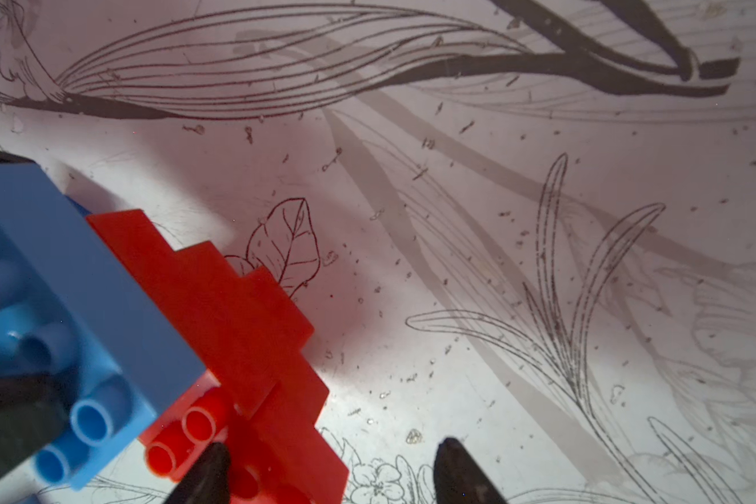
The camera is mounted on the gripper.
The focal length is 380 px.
From the wrist cam's viewpoint, getting the tool on the square blue lego located at column 32, row 299 means going up.
Relative to my fingers, the square blue lego located at column 32, row 299 is on my left.
